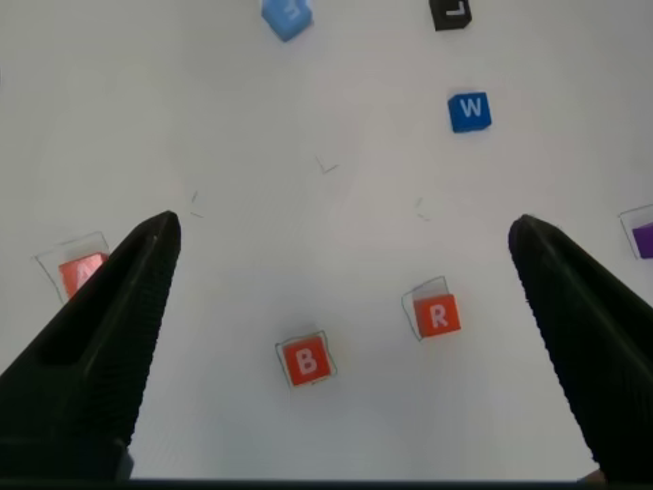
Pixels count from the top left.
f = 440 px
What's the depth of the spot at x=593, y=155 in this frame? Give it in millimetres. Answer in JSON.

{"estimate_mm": 420}

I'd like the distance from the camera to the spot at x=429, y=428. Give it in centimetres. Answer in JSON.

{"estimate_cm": 35.7}

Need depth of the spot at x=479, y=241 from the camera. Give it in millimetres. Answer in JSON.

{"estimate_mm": 385}

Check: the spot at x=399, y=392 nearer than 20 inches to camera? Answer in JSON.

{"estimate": true}

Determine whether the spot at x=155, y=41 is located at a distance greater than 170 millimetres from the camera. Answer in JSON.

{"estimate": true}

